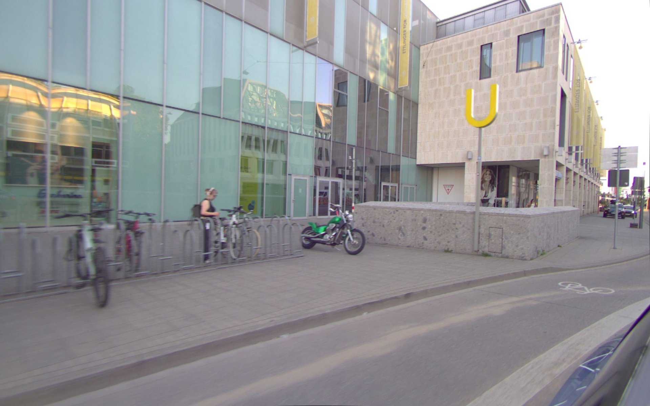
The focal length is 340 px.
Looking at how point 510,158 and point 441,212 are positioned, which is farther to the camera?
point 510,158

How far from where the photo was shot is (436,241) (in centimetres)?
963

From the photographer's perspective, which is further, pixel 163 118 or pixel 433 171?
pixel 433 171

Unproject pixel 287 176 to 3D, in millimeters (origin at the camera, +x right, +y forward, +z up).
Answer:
(-1754, 17889, 1164)

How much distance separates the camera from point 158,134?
1299cm

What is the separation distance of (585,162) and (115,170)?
43.1 meters

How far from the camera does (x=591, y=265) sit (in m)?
8.11

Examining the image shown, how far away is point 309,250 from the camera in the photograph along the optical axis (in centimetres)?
924

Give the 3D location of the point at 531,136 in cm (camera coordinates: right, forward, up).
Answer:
(1440, 2294, 409)

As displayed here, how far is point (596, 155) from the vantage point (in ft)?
107

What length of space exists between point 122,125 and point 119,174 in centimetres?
172

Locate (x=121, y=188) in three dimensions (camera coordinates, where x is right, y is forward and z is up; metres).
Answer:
(-7.17, 12.10, 0.37)

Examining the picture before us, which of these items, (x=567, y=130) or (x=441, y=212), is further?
(x=567, y=130)

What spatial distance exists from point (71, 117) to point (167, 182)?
42.0 meters

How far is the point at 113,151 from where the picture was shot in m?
12.0

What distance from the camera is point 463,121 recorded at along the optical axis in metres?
25.9

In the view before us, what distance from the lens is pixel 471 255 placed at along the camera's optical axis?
8.48 metres

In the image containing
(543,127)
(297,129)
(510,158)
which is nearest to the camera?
(297,129)

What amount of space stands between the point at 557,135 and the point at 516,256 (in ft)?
59.8

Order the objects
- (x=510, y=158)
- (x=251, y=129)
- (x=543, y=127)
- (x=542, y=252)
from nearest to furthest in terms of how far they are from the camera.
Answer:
1. (x=542, y=252)
2. (x=543, y=127)
3. (x=510, y=158)
4. (x=251, y=129)

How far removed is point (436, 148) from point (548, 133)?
7.65 m

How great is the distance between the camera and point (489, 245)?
8.67 m

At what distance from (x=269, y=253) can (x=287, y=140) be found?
10195 mm
